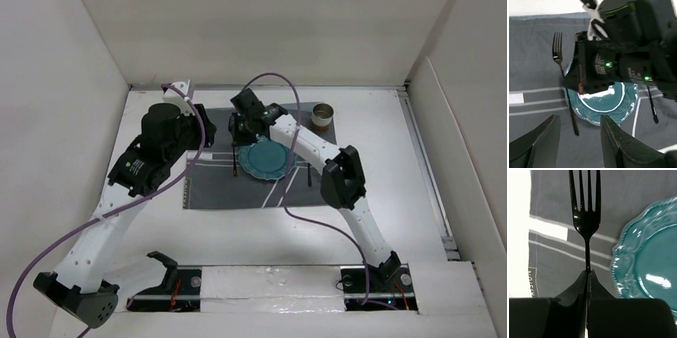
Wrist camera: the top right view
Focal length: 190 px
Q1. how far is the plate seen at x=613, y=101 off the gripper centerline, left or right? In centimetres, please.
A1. Estimate: 7.6 cm to the right.

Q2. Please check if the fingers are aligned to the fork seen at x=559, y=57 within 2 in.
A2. no

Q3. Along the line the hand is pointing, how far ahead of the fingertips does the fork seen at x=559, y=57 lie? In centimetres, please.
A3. 22.4 cm along the approach axis.

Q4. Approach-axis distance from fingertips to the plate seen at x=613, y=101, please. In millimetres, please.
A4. 226 mm forward.

